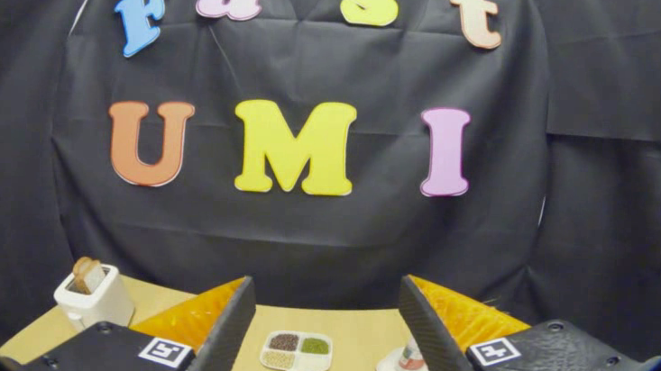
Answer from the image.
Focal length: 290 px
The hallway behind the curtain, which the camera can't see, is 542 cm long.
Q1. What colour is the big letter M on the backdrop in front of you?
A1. The letter M is yellow.

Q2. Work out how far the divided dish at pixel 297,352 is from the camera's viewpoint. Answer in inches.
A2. About 20.6 inches.

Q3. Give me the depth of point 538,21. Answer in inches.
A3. About 25.3 inches.

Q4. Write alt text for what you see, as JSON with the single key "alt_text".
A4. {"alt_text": "A gripper's two jaws reach toward a wooden table with a toaster and a divided dish, in front of a dark cloth decorated with colourful letters."}

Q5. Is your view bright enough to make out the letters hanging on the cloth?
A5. Yes, the scene is lit well enough for the letters to be read easily.

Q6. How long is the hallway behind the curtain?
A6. 542 cm

